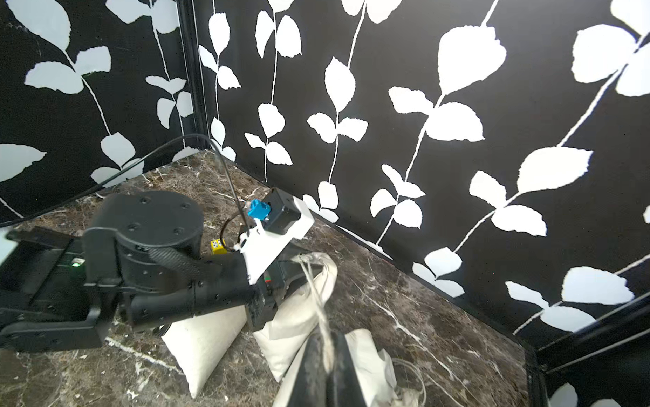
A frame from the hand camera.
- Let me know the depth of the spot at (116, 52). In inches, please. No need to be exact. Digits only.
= 23
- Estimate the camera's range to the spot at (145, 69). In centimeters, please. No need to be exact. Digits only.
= 66
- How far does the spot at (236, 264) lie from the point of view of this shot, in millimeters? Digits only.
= 250
